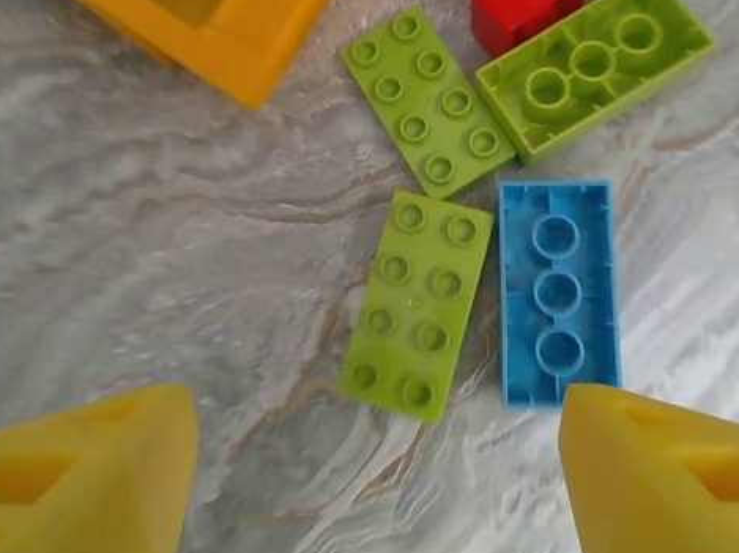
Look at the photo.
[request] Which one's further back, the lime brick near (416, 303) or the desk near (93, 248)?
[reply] the desk
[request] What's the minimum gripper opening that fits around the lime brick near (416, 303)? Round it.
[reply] 3 cm
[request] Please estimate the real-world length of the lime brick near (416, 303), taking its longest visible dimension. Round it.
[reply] 6 cm
